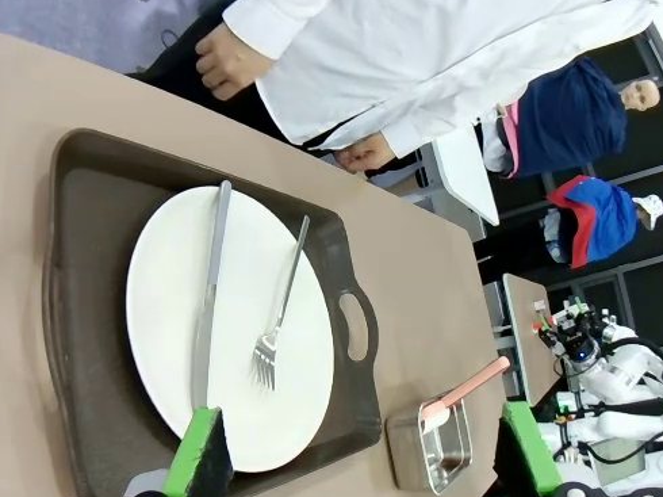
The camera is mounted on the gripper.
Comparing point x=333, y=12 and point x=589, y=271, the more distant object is point x=589, y=271.
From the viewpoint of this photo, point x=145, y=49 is 152.2 centimetres away.
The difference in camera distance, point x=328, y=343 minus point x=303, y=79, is -18.6 centimetres.
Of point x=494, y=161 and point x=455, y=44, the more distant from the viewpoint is point x=494, y=161.
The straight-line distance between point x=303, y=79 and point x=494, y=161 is 170.9 centimetres.
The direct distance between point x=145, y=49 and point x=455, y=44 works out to 125.7 centimetres.
